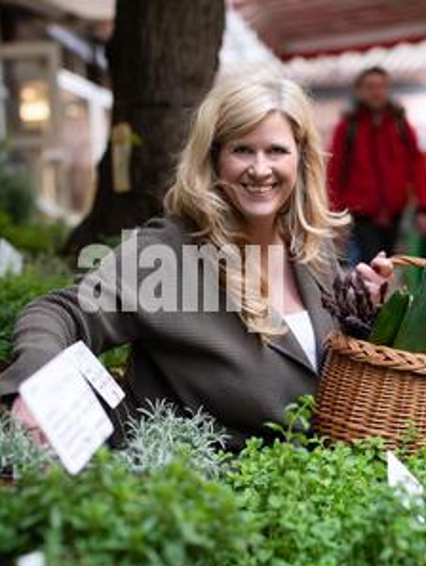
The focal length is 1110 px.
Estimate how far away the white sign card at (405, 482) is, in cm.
183.6
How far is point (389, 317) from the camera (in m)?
2.271
